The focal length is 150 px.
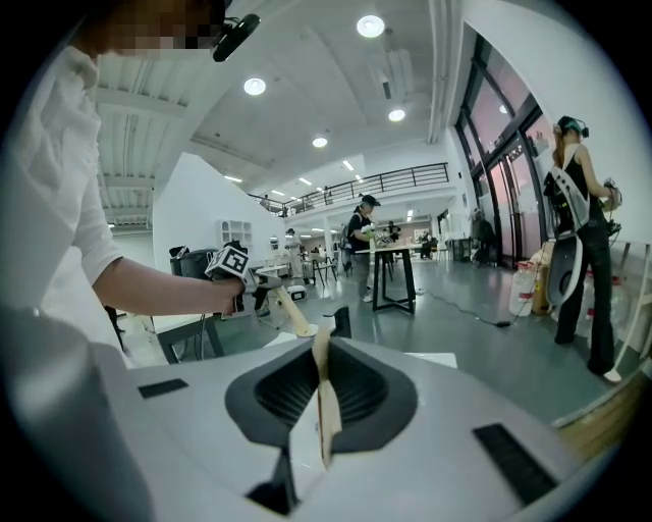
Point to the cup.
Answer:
[324, 408]

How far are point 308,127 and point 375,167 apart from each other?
3.125m

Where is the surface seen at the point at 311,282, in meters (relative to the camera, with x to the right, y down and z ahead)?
(-0.468, 0.509, 3.922)

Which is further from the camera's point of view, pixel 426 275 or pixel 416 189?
pixel 416 189

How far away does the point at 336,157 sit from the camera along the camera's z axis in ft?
20.135

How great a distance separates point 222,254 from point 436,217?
8908mm

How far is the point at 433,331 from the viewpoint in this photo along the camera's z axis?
113.7 cm

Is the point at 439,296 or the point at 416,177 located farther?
the point at 416,177

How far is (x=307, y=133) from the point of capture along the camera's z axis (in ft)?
16.698

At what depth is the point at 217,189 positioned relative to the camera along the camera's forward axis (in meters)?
3.248

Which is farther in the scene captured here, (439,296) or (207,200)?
(207,200)

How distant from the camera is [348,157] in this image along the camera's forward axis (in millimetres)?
5942

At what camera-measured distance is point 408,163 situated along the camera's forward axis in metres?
4.977

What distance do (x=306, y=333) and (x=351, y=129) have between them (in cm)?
726.2

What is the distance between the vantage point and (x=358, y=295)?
8.262 feet

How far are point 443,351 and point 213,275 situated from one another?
138.7cm

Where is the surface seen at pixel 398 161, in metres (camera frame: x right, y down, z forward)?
(2.738, -4.012, 5.127)

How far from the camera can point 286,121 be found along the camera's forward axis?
14.453 ft
